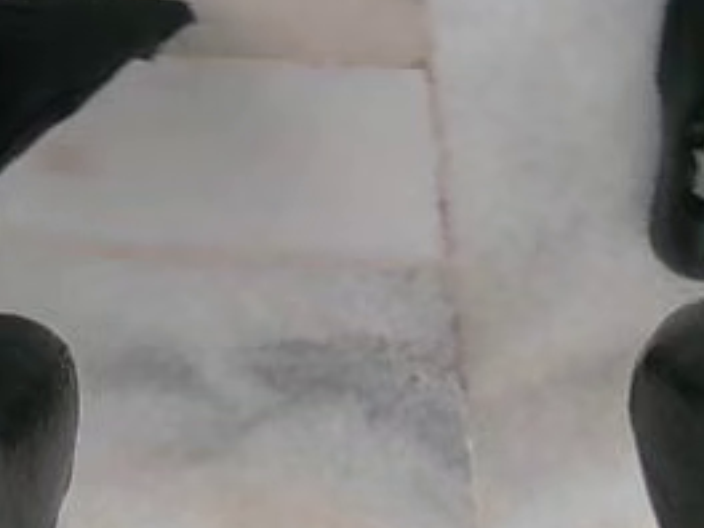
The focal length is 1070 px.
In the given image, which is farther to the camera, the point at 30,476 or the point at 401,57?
the point at 401,57

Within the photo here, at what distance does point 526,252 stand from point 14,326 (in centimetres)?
52.4

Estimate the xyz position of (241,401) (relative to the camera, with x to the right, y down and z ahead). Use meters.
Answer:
(-0.067, 0.084, 0.649)

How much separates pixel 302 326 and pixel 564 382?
6.02 inches

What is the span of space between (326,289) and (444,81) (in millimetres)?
135

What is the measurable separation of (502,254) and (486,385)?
0.254ft

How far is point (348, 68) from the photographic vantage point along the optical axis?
1.954 feet

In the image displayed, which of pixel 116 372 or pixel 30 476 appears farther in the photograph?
pixel 116 372

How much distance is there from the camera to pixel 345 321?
2.061 ft

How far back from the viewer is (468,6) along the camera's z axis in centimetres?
58.0

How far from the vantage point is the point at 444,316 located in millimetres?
619

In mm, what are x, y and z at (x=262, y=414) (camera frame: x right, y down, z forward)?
(-54, 92, 649)

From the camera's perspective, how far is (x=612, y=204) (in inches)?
23.27

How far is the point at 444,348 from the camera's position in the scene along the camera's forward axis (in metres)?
0.623

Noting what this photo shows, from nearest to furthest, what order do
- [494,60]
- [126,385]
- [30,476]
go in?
1. [30,476]
2. [494,60]
3. [126,385]

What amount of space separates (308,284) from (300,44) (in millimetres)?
136

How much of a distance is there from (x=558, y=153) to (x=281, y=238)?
0.162m

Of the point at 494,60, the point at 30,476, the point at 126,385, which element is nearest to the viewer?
the point at 30,476

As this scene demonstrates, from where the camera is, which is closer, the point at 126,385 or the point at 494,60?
the point at 494,60

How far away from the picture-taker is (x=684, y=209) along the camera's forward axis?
1.829 feet

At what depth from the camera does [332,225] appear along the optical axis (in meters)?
0.617

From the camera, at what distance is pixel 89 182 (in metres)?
0.633

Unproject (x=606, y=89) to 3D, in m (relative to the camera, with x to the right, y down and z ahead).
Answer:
(0.133, -0.091, 0.580)
